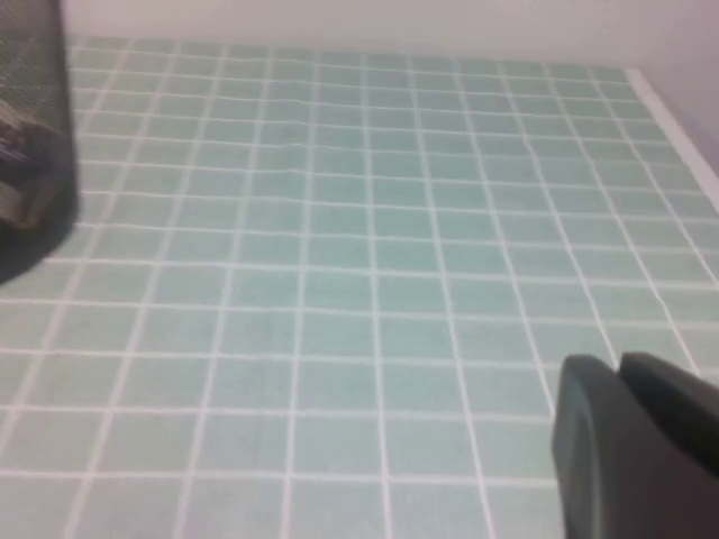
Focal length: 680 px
The spot at pixel (601, 206) is how far from the camera? Report lengths in cm.
51.1
I want to know how far the spot at pixel (148, 401) is from the camera. Report lengths in cm.
34.5
The spot at pixel (327, 343) to the spot at pixel (371, 241), how far? Report lengths in cm.
9.9
